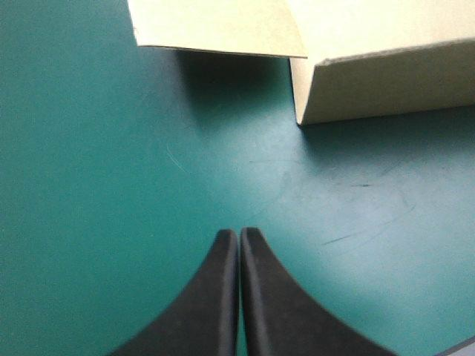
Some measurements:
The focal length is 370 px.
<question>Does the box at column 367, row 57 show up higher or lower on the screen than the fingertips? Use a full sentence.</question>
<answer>The box at column 367, row 57 is higher in the frame.</answer>
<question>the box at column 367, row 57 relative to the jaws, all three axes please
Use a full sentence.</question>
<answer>From the current fingertip position, the box at column 367, row 57 is reached by moving 47mm to the right, 59mm up and 37mm forward.</answer>
